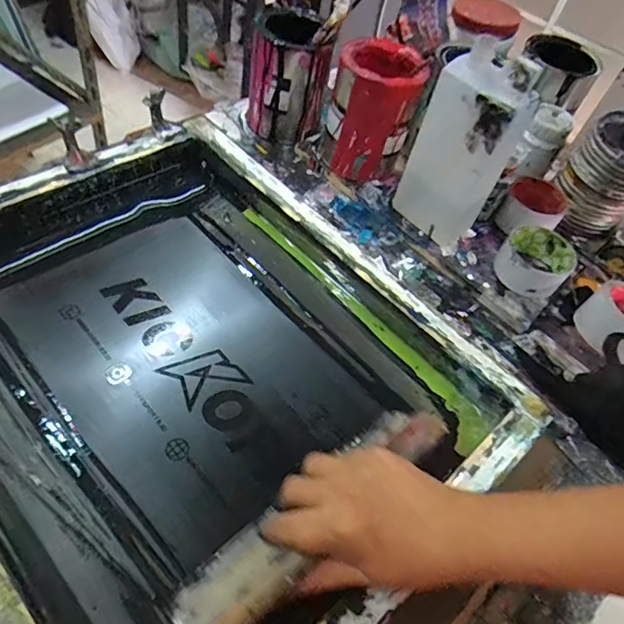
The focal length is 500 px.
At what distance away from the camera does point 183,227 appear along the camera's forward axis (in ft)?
1.947

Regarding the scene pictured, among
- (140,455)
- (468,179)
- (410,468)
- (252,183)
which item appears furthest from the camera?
(252,183)

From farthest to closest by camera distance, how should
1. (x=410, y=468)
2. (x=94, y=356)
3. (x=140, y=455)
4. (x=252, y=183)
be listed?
1. (x=252, y=183)
2. (x=94, y=356)
3. (x=140, y=455)
4. (x=410, y=468)

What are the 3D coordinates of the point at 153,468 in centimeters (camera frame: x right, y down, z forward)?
(-13.7, 13.5, 42.9)

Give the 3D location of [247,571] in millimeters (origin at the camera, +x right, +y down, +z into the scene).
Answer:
(-44, 178, 341)

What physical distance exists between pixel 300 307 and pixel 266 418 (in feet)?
0.435

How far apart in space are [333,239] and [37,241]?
32.9 centimetres

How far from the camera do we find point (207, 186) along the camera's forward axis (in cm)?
66.6

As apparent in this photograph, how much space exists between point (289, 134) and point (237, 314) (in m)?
0.327

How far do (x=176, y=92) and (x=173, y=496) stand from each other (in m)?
2.321

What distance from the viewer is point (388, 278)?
54.7 cm

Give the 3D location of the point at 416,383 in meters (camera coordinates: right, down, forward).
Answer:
(0.108, 0.074, 0.513)

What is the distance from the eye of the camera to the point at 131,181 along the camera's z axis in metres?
0.610

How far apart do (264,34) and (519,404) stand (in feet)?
1.749

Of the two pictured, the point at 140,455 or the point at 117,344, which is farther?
the point at 117,344

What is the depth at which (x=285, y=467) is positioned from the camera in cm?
45.9

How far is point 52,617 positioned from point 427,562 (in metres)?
0.265

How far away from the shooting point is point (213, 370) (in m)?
0.493

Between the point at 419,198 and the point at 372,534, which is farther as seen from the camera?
the point at 419,198

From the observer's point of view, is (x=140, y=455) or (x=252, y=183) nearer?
(x=140, y=455)

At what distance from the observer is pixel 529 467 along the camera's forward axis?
49.3 centimetres

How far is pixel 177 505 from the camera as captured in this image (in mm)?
415

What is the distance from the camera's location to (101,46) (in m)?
2.147
